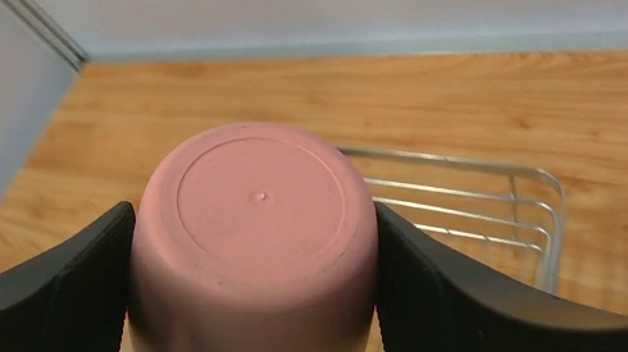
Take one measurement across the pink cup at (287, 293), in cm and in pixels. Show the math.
True size ≈ 5.4 cm
Endpoints: (132, 293), (372, 293)
Size in pixels = 372 − 132 = 240 px
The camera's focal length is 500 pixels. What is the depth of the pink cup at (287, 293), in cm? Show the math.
Depth = focal length × true size / size in pixels = 500 × 5.4 / 240 = 11.2 cm
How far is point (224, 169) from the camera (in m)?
0.118
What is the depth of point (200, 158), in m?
0.120
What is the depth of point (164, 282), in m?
0.102
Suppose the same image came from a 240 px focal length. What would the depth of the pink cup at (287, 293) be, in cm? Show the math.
Depth = focal length × true size / size in pixels = 240 × 5.4 / 240 = 5.4 cm
